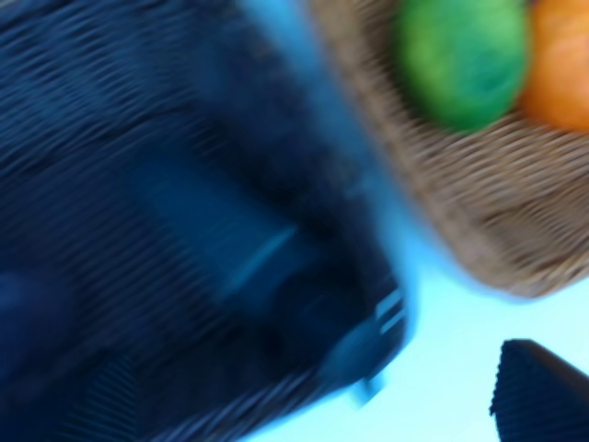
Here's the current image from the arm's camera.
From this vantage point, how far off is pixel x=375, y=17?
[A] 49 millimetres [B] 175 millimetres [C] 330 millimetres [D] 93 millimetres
C
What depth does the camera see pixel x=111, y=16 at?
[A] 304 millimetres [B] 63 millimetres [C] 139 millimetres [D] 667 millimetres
A
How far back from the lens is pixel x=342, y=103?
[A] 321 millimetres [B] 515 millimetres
A
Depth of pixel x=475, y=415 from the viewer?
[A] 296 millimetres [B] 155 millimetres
A
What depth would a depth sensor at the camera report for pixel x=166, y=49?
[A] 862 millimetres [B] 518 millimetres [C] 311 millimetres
C
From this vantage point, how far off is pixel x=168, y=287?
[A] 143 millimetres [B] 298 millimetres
B
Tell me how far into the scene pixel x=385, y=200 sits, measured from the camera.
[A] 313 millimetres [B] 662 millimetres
A
